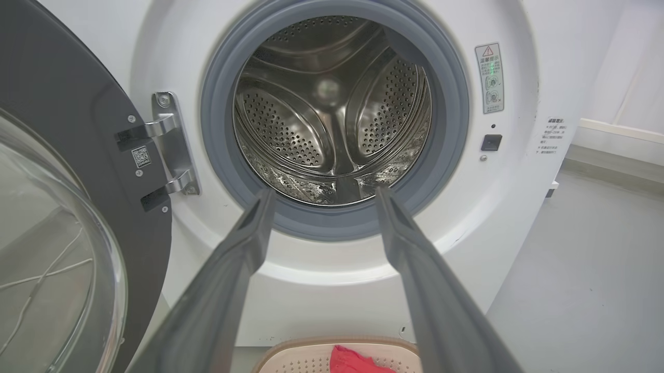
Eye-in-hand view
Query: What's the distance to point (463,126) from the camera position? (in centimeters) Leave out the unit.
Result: 32.3
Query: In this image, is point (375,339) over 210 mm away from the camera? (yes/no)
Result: Yes
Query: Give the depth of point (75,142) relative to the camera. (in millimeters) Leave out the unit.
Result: 214
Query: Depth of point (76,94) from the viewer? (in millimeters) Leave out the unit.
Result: 209
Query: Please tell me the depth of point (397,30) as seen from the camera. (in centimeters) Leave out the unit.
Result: 27.2
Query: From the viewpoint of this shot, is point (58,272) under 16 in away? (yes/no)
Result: Yes
